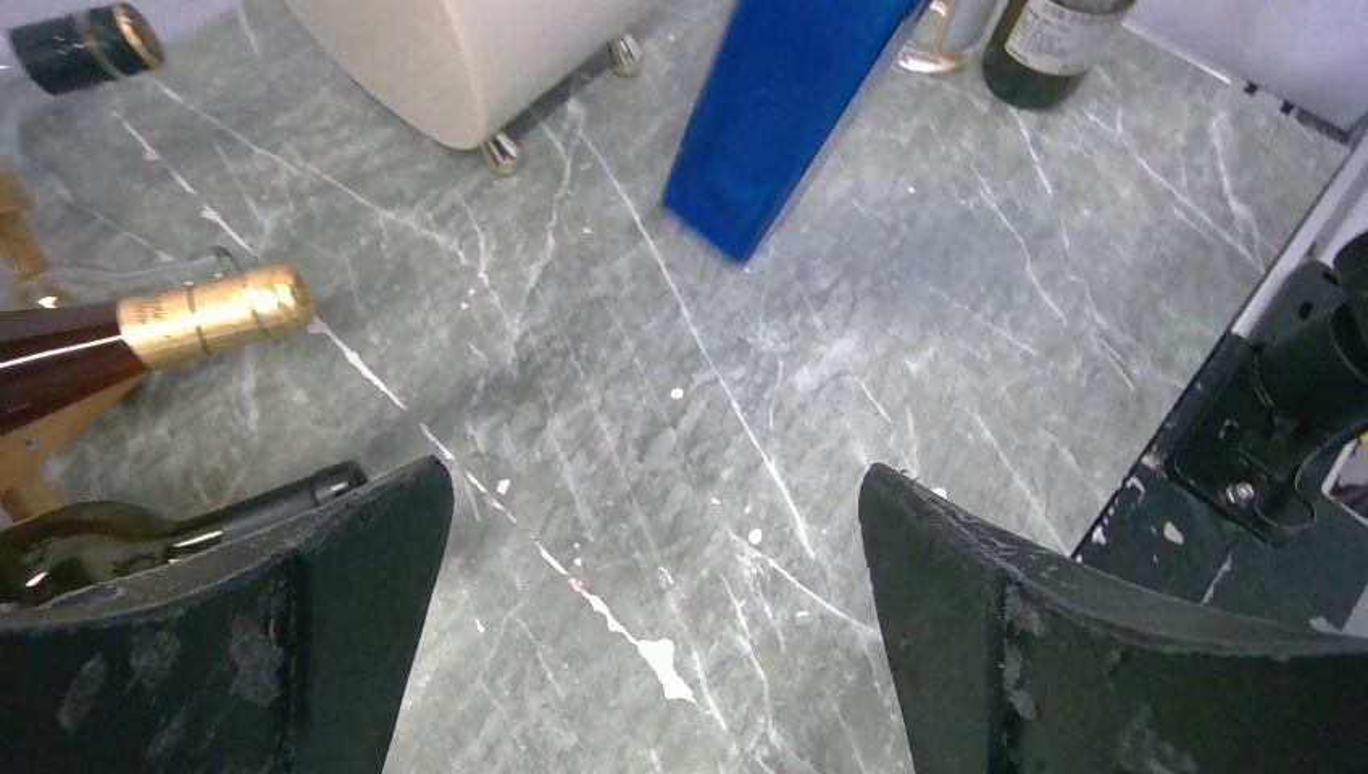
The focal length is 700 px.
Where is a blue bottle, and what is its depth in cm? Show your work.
Location: (805, 47)
Endpoints: (719, 50), (833, 132)
Span in the image = √((833 - 719)² + (132 - 50)²) = 140 px
Physical span ≈ 5.9 cm
Depth = focal length × physical span / span in the image = 700 × 5.9 / 140 = 29.5 cm
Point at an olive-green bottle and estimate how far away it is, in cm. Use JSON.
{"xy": [1047, 44], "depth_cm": 45.9}
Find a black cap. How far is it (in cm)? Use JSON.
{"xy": [92, 47], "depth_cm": 31.0}
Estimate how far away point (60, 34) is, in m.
0.31
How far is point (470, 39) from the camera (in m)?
0.34
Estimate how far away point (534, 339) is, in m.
0.43
